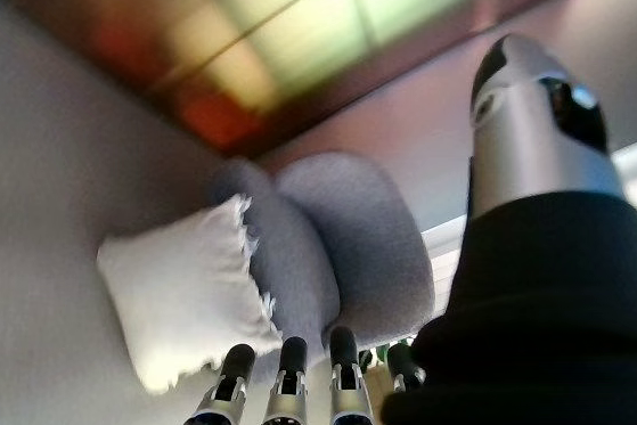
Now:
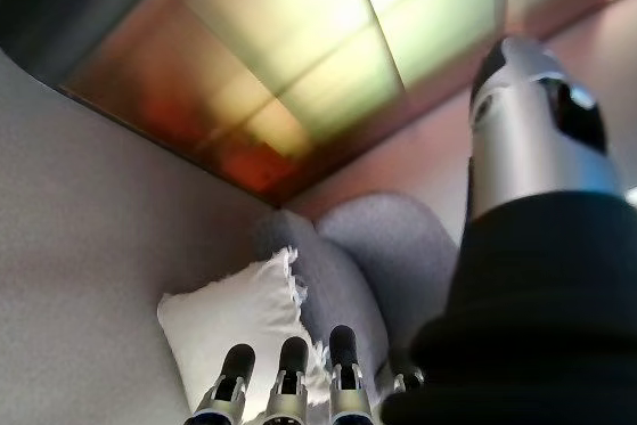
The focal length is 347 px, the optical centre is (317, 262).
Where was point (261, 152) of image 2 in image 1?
[223, 101]
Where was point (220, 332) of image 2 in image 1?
[164, 279]
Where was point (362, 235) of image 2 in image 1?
[322, 195]
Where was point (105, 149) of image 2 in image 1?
[44, 75]
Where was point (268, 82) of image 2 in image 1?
[233, 21]
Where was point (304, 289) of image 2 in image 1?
[255, 241]
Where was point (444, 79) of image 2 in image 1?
[417, 44]
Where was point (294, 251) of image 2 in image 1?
[247, 199]
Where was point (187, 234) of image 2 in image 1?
[136, 178]
